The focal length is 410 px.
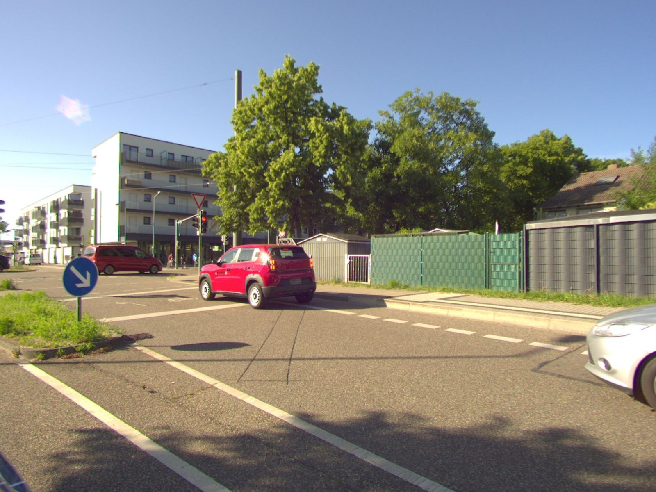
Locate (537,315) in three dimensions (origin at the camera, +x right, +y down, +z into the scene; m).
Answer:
(3.81, 1.24, 7.66)

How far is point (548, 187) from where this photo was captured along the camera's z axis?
36.3m

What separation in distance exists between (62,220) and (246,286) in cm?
7188

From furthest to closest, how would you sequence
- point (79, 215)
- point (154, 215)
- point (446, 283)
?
point (79, 215) > point (154, 215) > point (446, 283)

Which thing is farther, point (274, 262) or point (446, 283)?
point (446, 283)

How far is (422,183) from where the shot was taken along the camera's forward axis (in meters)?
24.7

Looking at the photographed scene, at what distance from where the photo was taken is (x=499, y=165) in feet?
98.0

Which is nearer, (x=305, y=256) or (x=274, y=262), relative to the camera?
(x=274, y=262)

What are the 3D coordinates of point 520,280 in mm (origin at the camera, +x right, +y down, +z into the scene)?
(5189, 910, 11301)

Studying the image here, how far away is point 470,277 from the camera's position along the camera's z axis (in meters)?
12.1

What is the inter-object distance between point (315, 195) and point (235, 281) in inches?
424

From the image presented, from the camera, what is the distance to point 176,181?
5475 cm

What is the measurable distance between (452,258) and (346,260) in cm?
416

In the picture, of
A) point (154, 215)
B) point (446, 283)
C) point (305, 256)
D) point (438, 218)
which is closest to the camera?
point (305, 256)

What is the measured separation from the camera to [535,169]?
122ft

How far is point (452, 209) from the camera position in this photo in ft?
103

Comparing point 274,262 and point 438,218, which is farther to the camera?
point 438,218

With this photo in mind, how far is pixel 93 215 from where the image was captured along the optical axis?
55.8 metres

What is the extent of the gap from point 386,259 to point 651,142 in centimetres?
1601

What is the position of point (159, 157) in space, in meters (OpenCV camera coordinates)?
(-22.27, -11.43, 53.09)

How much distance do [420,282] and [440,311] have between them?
168 inches

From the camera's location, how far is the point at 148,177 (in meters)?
52.1

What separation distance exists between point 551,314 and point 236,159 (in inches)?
606
